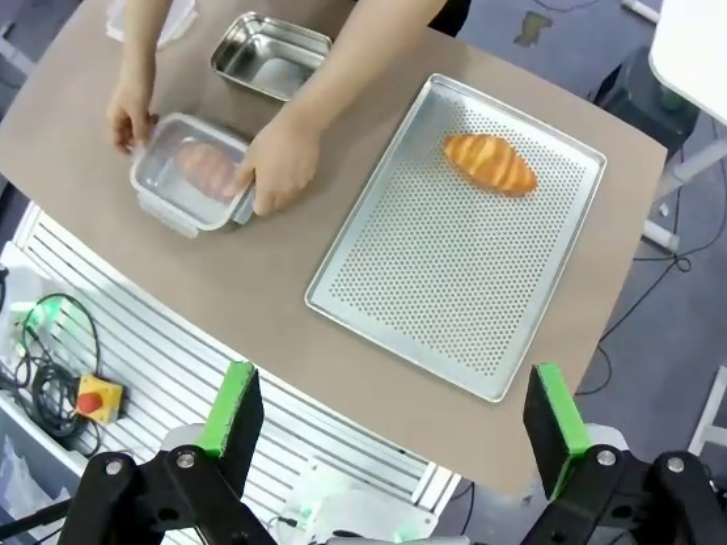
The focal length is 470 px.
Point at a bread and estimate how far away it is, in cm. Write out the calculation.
Position in the image: (486, 159)
Edge pixels: (460, 135), (524, 193)
Size in the image = √((524 − 460)² + (193 − 135)²) = 86 px
Actual size ≈ 12.3 cm
Distance = focal length × actual size / size in the image = 470 × 12.3 / 86 = 67.2 cm
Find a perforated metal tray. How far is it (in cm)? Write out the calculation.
Position in the image: (442, 269)
Edge pixels: (366, 187), (556, 282)
Size in the image = √((556 − 366)² + (282 − 187)²) = 212 px
Actual size ≈ 30.7 cm
Distance = focal length × actual size / size in the image = 470 × 30.7 / 212 = 68.1 cm
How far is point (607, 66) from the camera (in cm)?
171.2
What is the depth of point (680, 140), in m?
1.235
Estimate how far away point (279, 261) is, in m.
0.668
